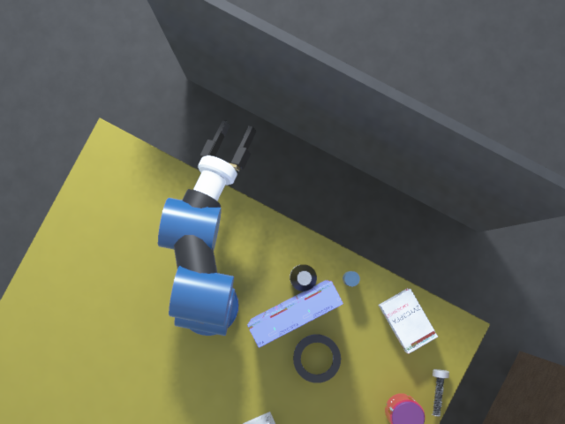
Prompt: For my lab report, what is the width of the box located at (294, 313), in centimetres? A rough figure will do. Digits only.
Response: 6

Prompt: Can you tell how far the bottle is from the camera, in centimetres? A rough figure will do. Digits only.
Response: 213

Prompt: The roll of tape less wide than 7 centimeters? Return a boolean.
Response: false

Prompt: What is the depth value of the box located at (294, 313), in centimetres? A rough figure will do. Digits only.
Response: 208

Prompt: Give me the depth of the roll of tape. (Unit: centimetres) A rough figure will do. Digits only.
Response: 233

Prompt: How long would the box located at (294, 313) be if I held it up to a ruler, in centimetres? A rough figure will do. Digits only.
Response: 19

